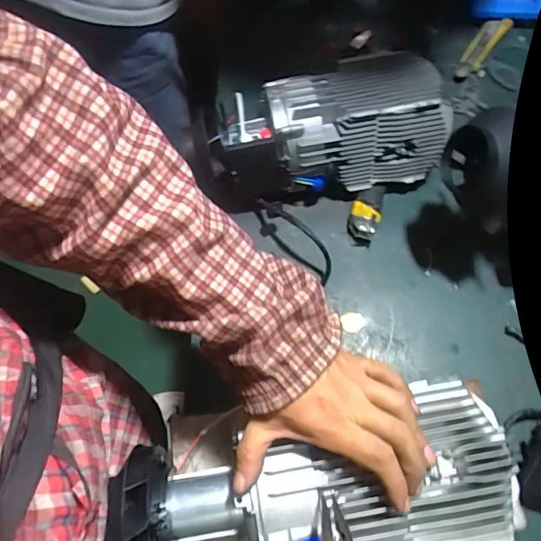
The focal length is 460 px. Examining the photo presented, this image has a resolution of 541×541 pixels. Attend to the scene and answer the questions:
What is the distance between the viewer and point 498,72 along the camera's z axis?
2.317 feet

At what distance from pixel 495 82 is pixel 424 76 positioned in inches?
9.01

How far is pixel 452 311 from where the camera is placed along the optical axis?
0.563 metres

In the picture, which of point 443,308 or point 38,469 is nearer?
point 38,469

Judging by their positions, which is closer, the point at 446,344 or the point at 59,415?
the point at 59,415

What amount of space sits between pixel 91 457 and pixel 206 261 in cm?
15.5

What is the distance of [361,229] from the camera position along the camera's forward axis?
23.02 inches

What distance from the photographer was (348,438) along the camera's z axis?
31.5 cm

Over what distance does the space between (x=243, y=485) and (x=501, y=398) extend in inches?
13.17

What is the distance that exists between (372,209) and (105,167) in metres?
0.411

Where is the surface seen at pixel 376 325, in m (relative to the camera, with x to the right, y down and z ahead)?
(0.131, 0.068, 0.560)

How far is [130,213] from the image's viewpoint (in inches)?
10.72

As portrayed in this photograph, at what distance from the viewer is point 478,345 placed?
1.782 ft

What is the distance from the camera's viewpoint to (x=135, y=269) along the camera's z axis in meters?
0.291

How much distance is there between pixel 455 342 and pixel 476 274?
96 millimetres

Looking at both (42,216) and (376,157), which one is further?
(376,157)

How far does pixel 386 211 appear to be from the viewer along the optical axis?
0.616 metres

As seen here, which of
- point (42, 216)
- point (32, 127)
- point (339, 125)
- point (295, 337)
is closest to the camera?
point (32, 127)

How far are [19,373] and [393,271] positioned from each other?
1.469 feet

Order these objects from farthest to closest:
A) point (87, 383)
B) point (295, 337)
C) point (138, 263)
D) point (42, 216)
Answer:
point (87, 383)
point (295, 337)
point (138, 263)
point (42, 216)

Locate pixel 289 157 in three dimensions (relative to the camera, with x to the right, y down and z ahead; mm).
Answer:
(24, -137, 556)

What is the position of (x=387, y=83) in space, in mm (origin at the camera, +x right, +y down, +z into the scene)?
(141, -225, 550)

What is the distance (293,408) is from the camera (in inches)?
12.58
